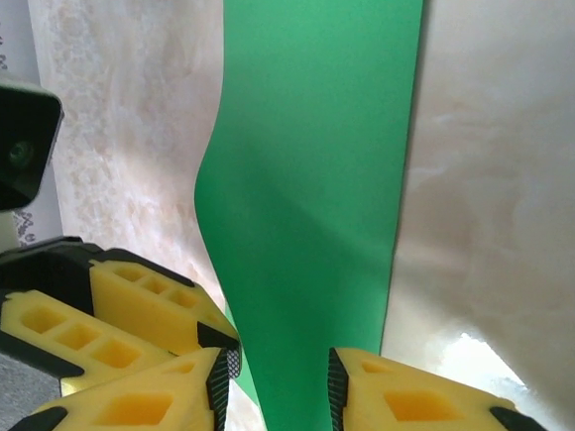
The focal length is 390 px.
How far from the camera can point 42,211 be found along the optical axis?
603 mm

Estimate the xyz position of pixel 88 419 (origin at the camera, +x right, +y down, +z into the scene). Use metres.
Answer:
(-0.032, 0.033, 0.061)

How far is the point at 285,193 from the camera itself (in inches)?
5.75

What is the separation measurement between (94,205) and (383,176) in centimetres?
36.4

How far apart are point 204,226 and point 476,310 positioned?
14.1 centimetres

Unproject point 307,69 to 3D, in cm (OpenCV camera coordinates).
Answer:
(0.6, -4.7, 12.7)

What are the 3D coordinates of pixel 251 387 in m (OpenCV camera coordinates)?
(-0.018, 0.085, 0.191)

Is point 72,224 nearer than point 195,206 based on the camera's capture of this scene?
No

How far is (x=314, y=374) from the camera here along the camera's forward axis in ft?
0.486

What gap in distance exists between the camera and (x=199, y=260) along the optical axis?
215 mm

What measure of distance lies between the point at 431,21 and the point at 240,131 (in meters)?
0.089

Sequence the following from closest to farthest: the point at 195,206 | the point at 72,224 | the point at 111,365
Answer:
the point at 111,365 → the point at 195,206 → the point at 72,224

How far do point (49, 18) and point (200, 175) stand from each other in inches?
15.34

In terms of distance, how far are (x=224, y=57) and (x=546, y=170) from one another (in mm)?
129

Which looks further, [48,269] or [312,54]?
[48,269]

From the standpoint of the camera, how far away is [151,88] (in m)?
0.232

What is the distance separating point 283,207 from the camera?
148 mm

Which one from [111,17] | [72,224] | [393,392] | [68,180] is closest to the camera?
[393,392]

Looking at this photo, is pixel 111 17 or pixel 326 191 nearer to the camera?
pixel 326 191

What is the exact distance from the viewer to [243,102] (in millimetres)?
158

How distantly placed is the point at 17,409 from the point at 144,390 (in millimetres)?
45

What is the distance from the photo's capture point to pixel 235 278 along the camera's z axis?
0.186 m

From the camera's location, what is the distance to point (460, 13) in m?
0.087
